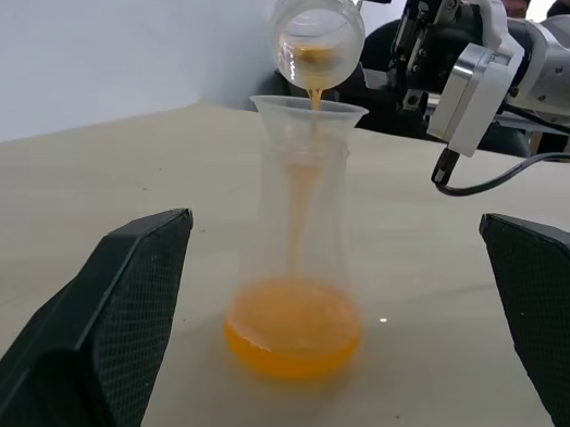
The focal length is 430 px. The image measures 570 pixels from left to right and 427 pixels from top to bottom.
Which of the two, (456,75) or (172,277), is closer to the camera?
(172,277)

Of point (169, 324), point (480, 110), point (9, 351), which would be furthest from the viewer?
point (480, 110)

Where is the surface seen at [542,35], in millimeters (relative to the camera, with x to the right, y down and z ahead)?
(160, -111, 253)

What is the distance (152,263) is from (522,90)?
0.895 feet

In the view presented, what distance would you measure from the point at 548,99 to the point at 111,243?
0.289 metres

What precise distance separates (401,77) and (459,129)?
0.068 meters

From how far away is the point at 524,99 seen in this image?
0.875 feet

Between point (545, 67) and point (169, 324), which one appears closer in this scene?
point (169, 324)

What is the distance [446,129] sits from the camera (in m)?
0.222

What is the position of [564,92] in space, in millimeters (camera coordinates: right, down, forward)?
(180, -78, 264)

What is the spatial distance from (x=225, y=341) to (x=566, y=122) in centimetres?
27.4

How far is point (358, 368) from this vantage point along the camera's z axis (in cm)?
26.9

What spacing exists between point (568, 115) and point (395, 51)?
126 millimetres

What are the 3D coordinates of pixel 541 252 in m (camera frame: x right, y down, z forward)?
(0.047, 0.007, 0.076)

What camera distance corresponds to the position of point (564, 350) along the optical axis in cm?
6.9

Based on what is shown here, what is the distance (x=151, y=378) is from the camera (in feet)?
0.257

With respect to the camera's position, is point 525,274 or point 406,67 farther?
point 406,67

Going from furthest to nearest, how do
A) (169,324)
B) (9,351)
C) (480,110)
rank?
(480,110), (169,324), (9,351)

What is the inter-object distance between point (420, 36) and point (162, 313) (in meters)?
0.231

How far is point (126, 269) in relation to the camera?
0.224 ft

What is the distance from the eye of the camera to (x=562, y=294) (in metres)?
0.070

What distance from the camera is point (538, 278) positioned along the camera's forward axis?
0.251 ft

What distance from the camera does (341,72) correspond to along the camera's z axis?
23.4 cm
